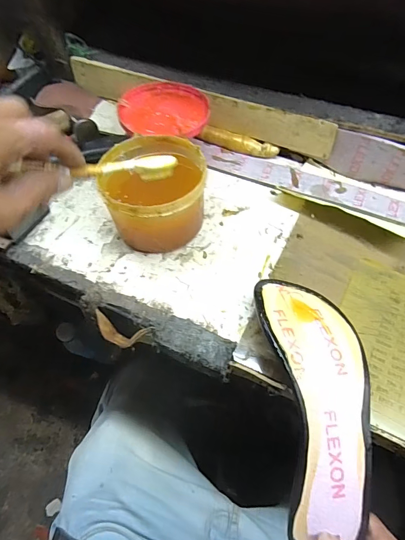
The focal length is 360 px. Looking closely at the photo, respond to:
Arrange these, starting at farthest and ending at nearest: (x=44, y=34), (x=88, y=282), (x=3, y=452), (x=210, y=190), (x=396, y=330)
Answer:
(x=3, y=452) → (x=44, y=34) → (x=210, y=190) → (x=88, y=282) → (x=396, y=330)

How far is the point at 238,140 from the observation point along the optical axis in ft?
1.668

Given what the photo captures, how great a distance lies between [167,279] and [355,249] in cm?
22.2

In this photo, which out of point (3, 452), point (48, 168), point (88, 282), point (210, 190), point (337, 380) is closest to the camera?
point (48, 168)

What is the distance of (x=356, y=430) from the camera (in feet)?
0.989

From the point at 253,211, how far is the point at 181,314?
0.556 ft

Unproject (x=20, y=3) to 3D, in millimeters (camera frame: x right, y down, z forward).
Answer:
(-265, -388, 519)

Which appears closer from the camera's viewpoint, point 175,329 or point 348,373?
point 348,373

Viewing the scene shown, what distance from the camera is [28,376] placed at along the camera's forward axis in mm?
1122

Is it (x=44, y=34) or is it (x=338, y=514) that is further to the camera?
(x=44, y=34)

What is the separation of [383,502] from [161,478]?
394 mm

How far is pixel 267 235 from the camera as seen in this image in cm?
44.1

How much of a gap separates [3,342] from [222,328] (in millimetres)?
1055

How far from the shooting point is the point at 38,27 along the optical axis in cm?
55.0

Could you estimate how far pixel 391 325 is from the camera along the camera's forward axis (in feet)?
1.197

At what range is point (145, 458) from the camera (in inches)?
19.63

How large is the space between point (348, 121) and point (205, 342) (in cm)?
31.4

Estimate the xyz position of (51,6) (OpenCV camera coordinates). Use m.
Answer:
(-0.233, -0.407, 0.551)

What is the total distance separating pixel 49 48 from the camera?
58.0 cm

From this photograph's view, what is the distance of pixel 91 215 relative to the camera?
0.477 m

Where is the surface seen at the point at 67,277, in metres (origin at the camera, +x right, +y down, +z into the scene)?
(-0.159, 0.008, 0.421)

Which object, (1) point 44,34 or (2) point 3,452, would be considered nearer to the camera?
(1) point 44,34

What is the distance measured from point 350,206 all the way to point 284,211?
8.1 cm
